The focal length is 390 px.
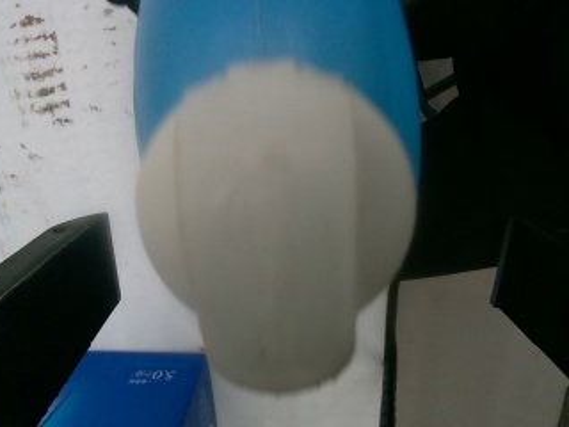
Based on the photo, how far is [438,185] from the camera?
397mm

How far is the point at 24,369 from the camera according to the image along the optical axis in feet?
0.21

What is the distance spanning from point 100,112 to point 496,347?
1122 millimetres

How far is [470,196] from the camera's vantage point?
1.282 ft

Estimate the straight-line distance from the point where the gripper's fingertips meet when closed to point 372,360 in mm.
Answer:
242

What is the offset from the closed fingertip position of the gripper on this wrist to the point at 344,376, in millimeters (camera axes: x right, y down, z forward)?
(45, 128, 210)

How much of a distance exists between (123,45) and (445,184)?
31.6cm

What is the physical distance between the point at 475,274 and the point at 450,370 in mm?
293

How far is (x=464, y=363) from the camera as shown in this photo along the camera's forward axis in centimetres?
106.0

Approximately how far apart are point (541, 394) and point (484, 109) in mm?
1049

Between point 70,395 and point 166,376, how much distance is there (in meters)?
0.07

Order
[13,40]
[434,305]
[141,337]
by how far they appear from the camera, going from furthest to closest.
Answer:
[434,305]
[141,337]
[13,40]

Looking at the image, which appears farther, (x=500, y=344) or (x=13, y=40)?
(x=500, y=344)

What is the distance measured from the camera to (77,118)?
267 mm

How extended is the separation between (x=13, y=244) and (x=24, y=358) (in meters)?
0.29

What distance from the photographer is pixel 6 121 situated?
0.884 feet

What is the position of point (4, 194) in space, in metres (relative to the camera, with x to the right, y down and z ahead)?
(-0.216, -0.014, 0.285)

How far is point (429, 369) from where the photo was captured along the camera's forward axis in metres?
1.07

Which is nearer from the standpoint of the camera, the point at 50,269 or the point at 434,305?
the point at 50,269

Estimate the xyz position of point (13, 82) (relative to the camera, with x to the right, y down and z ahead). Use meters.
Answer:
(-0.192, -0.092, 0.261)

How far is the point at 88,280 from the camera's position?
0.273 ft

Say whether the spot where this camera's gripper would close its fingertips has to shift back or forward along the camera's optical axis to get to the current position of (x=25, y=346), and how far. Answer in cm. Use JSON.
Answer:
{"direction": "back", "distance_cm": 5.0}

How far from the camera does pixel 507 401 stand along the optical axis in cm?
109.5

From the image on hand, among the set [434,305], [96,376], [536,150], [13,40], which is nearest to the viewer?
[13,40]

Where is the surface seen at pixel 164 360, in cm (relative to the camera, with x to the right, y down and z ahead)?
(-9.8, 12.0, 31.0)

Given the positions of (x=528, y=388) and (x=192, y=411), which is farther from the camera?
(x=528, y=388)

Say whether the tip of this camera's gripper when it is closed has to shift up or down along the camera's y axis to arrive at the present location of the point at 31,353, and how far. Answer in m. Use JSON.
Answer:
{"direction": "down", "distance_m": 0.017}
